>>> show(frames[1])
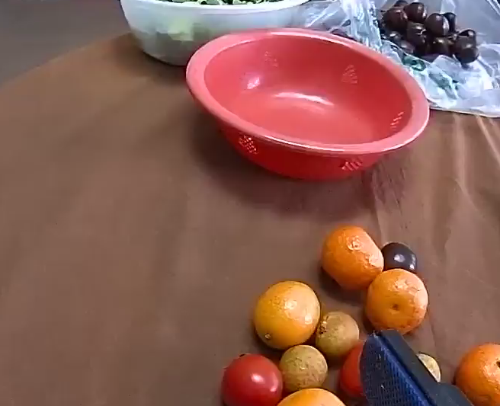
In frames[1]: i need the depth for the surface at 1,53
I'd say 1491 millimeters.
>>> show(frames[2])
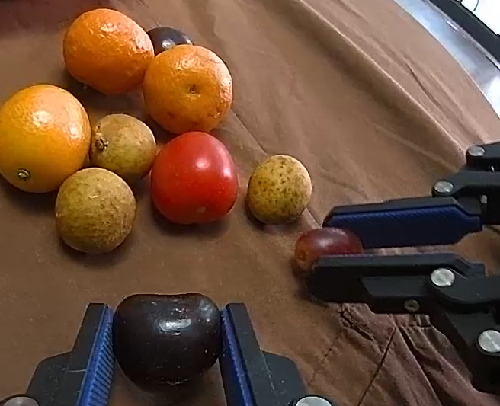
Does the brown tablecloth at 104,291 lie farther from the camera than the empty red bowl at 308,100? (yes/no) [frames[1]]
no
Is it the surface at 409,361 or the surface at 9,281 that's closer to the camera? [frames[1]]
The surface at 409,361, I think.
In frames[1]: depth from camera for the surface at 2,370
Around 224 millimeters.
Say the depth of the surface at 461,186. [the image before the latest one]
Somewhere near 378 millimeters.
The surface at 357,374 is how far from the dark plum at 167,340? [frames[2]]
roughly 82 millimeters
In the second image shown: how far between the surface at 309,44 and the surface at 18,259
Roughly 227 millimeters in a straight line.
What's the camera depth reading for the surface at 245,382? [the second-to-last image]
The surface at 245,382 sits about 214 millimeters away.
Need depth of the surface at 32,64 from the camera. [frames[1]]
It's 1426 millimeters away.
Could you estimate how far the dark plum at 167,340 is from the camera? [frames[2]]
That's 108 millimeters.
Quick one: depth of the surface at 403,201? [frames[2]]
168 millimeters from the camera.
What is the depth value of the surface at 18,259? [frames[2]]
I'd say 138 millimeters.
